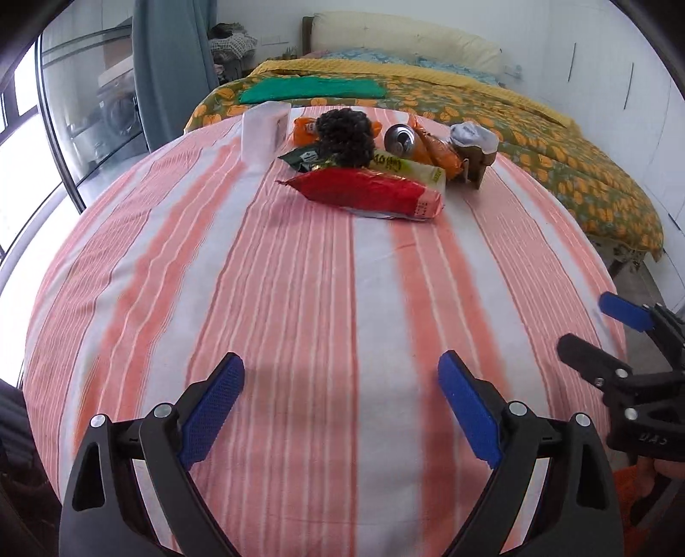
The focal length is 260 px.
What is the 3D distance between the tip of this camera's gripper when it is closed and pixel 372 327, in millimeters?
22

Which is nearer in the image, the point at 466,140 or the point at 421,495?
the point at 421,495

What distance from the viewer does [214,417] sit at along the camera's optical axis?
0.079m

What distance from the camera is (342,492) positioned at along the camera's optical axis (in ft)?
0.275

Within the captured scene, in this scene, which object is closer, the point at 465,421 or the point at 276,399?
the point at 465,421

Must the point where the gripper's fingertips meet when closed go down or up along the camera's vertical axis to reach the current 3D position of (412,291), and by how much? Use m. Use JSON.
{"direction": "up", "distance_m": 0.032}

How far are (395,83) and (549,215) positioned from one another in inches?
27.92

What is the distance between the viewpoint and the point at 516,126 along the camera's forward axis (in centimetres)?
48.2

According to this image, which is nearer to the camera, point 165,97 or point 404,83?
point 404,83

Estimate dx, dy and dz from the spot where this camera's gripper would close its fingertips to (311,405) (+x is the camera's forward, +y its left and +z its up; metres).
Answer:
(-0.022, 0.013, -0.019)

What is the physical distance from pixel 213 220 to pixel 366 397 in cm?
17.6

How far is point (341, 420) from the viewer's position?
0.105 m

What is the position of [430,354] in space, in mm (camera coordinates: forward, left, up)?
(126, -45, -34)

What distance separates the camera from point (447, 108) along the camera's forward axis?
0.453 metres

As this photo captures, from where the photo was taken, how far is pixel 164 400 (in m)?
0.102

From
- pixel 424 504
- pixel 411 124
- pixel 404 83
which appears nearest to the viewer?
pixel 424 504

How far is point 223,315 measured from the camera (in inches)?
5.38

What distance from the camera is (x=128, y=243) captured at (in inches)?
6.88

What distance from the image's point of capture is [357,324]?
5.38 inches

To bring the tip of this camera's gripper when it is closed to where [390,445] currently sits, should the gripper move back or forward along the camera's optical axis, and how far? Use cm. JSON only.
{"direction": "back", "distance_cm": 3.3}

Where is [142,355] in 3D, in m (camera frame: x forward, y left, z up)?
(0.115, 0.115, -0.040)

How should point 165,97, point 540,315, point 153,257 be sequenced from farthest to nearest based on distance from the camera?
1. point 165,97
2. point 153,257
3. point 540,315

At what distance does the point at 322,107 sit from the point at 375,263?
15.68 inches

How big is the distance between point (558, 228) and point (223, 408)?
333 mm

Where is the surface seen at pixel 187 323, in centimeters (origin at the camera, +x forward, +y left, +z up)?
(13.2, 8.9, -2.1)

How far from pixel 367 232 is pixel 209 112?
523 mm

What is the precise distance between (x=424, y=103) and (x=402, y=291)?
0.526 meters
